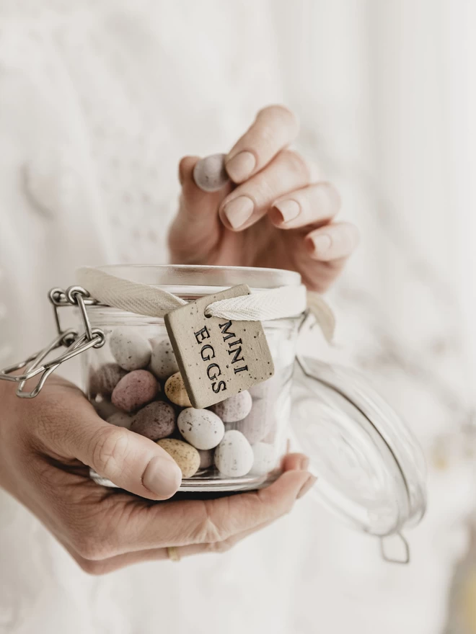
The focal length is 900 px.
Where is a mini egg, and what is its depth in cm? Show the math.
Pixel: (200, 427)
Opposite edges: (178, 415), (221, 439)
Span in the image = √((221 − 178)² + (439 − 415)²) = 49 px
True span ≈ 2.1 cm
Distance = focal length × true span / span in the image = 900 × 2.1 / 49 = 38.6 cm
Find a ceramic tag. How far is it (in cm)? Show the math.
Pixel: (218, 350)
Opposite edges: (189, 304), (242, 389)
Span in the image = √((242 − 189)² + (389 − 304)²) = 100 px
True span ≈ 4.2 cm
Distance = focal length × true span / span in the image = 900 × 4.2 / 100 = 37.8 cm
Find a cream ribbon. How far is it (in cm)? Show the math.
Pixel: (221, 307)
Opposite edges: (78, 282), (332, 312)
Span in the image = √((332 − 78)² + (312 − 282)²) = 256 px
True span ≈ 10.9 cm
Distance = focal length × true span / span in the image = 900 × 10.9 / 256 = 38.3 cm
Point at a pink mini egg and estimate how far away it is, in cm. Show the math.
Pixel: (135, 390)
Opposite edges: (113, 404), (155, 377)
Span in the image = √((155 − 113)² + (404 − 377)²) = 50 px
True span ≈ 2.2 cm
Distance = focal length × true span / span in the image = 900 × 2.2 / 50 = 39.6 cm
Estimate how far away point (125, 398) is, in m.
0.395
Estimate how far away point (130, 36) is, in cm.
61.0
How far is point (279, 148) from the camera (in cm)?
51.3
